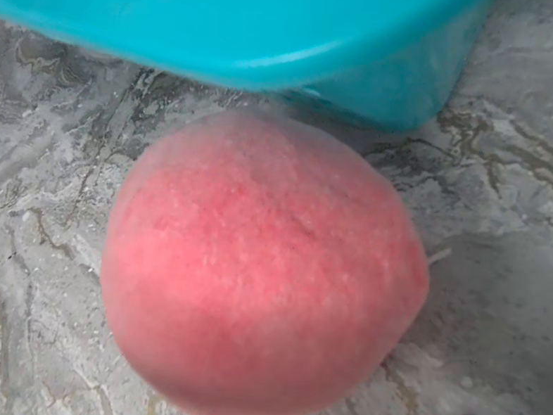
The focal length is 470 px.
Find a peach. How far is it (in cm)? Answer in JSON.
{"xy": [268, 274], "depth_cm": 9.0}
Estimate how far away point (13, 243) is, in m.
0.240
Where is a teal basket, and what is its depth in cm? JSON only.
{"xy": [352, 34], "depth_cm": 5.1}
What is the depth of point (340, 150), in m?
0.110
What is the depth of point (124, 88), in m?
0.236
